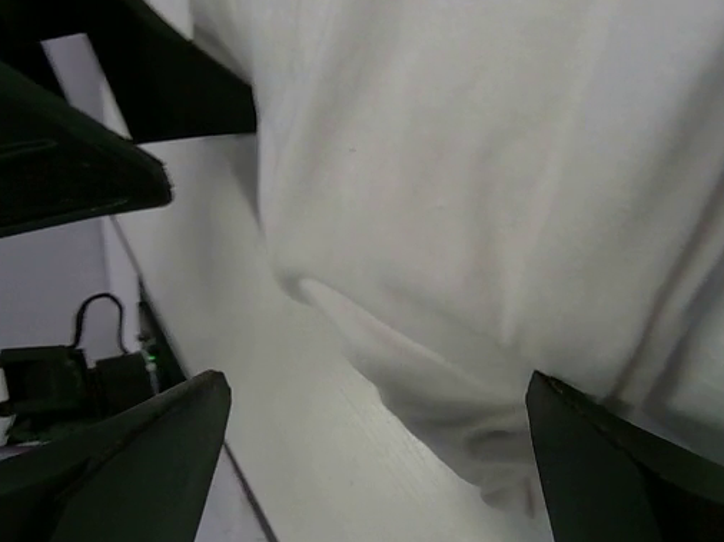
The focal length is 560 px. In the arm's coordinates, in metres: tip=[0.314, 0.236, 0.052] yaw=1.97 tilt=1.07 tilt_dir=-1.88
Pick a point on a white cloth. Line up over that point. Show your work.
White cloth: pixel (514, 163)
Going straight down, the gripper lands at: (432, 370)
Gap right in the image ≈ 0.029 m
Gap up in the image ≈ 0.057 m
Image right, in the arm's axes = (cos(yaw), sin(yaw)) = (cos(1.97), sin(1.97)) = (-0.389, 0.921)
Image up, in the arm's axes = (-sin(yaw), cos(yaw)) = (-0.921, -0.389)
Move = gap right × image right + gap up × image up = 0.029 × (-0.389, 0.921) + 0.057 × (-0.921, -0.389) = (-0.064, 0.005) m
Goal = tip + move = (0.314, 0.236) + (-0.064, 0.005) = (0.250, 0.241) m
Distance to move = √((-0.064)² + 0.005²) = 0.064 m
Lined up to begin with (within 0.02 m)? 0.064 ≥ 0.02, so no
